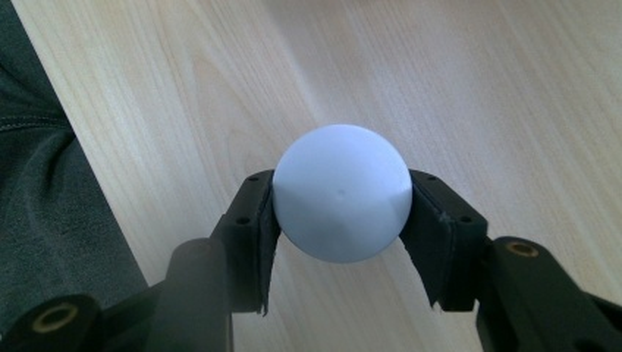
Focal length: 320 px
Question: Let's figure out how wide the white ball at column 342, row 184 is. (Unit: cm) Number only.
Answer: 3.9

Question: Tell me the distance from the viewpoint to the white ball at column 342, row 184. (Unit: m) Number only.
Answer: 0.088

